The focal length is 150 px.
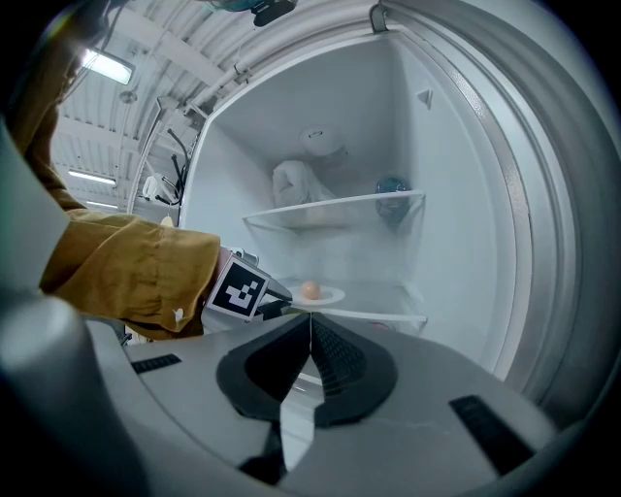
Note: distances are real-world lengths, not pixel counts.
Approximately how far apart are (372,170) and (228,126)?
0.448 metres

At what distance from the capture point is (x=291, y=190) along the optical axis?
1.432ft

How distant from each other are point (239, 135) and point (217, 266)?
1.220 ft

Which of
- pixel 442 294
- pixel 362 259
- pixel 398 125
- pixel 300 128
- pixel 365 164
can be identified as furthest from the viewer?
pixel 362 259

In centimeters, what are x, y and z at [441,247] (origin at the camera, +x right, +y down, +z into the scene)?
(17.2, 0.2, 15.7)

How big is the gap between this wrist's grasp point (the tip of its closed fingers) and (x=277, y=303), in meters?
0.163

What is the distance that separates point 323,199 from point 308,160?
134 millimetres

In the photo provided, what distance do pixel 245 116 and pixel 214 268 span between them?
35.0 cm

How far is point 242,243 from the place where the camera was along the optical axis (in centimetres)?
37.2

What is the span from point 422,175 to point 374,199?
3.82 inches

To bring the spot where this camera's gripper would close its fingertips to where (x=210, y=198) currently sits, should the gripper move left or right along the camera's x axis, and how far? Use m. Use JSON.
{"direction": "left", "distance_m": 0.222}

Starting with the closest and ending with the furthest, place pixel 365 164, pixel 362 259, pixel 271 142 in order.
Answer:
pixel 271 142 → pixel 365 164 → pixel 362 259

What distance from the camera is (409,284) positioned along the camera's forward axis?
0.316 metres

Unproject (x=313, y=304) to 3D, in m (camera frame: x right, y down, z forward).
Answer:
(0.006, 0.113, 0.271)

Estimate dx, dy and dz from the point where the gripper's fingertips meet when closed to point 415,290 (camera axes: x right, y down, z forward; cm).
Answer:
(23.0, 4.3, 16.0)

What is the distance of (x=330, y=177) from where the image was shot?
501 mm

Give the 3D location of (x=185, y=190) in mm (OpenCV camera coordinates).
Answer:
(-268, -118, 247)

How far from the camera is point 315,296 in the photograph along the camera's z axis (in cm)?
28.8

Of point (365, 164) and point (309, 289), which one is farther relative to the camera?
point (365, 164)

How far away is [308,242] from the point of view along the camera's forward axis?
0.593 m

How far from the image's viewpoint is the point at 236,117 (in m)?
0.257

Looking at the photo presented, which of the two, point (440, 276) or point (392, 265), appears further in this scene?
point (392, 265)

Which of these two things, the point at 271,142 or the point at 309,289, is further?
the point at 271,142

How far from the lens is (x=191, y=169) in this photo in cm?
25.2

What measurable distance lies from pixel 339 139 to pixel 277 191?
0.779 feet

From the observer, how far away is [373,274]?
491 millimetres

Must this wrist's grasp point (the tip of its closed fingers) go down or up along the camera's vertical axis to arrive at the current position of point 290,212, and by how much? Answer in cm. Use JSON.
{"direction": "up", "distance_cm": 12.7}
